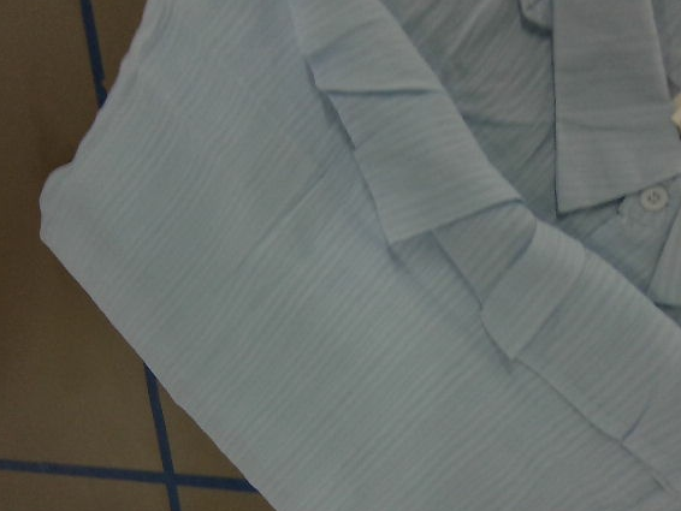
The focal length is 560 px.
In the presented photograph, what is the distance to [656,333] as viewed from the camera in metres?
0.267

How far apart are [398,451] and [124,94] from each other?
300 millimetres

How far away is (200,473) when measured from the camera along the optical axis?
40.8 centimetres

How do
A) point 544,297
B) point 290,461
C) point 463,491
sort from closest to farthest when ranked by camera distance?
point 544,297 → point 463,491 → point 290,461

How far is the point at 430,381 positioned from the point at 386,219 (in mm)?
104

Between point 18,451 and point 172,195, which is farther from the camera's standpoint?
point 18,451

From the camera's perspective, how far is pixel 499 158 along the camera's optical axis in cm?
30.2

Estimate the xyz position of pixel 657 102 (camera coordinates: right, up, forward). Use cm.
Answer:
(15.6, 7.5, 27.0)

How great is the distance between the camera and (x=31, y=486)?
47.8 cm

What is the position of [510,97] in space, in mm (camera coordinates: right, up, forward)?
(91, 84, 295)

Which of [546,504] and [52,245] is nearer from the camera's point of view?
[546,504]

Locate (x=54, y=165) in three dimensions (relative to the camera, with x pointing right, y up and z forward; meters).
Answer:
(-0.212, 0.067, 0.420)

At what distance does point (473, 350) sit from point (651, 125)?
0.151 metres

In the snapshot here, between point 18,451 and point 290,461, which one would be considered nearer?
point 290,461

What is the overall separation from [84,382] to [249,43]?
0.287 meters

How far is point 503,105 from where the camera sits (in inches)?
11.68

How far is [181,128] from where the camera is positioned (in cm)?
37.3

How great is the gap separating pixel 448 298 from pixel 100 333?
0.876 ft

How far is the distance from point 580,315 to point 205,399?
0.254 m

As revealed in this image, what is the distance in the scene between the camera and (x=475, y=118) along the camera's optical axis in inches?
11.94

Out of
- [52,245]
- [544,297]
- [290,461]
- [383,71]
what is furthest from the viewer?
[52,245]

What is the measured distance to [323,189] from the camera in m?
0.342

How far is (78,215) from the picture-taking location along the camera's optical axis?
411mm
